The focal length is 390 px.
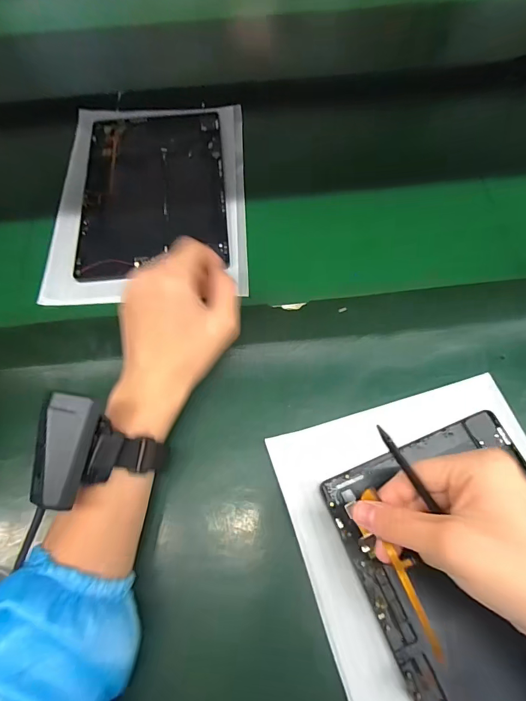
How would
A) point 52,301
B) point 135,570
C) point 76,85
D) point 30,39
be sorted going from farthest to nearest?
point 76,85, point 30,39, point 52,301, point 135,570

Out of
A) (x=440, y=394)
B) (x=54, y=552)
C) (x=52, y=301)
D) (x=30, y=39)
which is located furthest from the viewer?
(x=30, y=39)

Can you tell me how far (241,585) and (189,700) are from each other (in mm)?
73

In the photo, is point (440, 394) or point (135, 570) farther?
point (440, 394)

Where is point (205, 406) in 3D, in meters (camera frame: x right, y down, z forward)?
(-0.048, 0.047, 0.324)

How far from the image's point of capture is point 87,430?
24.5 centimetres

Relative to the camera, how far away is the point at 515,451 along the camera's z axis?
30.8cm

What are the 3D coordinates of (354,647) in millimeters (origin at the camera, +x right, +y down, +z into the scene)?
(60, 195, 254)

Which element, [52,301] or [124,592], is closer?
[124,592]

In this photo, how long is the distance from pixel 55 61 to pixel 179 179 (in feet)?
2.83

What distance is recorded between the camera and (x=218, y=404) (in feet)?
1.08

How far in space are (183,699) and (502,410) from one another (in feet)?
1.04

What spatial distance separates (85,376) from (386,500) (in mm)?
272

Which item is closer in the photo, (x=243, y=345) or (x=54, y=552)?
(x=54, y=552)

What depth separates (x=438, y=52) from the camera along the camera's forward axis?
31.64 inches

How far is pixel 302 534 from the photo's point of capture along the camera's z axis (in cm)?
28.2

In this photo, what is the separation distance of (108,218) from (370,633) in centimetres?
44.0

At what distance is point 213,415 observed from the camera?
324 mm

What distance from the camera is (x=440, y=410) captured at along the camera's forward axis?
0.33m

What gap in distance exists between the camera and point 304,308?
367 mm

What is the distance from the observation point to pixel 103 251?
1.314 ft

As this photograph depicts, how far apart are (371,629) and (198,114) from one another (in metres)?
0.55

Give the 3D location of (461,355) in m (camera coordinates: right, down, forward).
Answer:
(0.176, 0.005, 0.343)
